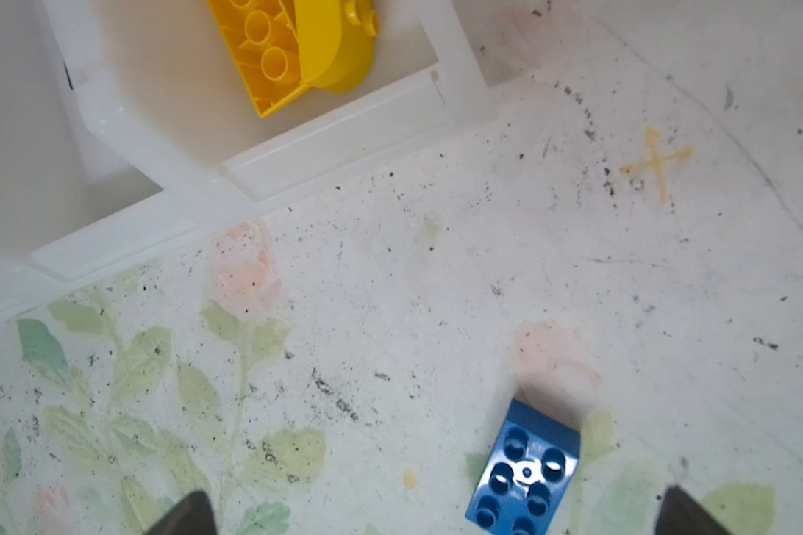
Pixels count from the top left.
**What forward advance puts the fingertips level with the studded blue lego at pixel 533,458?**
7.6 centimeters from the fingertips.

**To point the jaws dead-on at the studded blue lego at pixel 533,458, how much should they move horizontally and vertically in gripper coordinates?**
The gripper should go 3.8 centimeters right and 7.7 centimeters down.

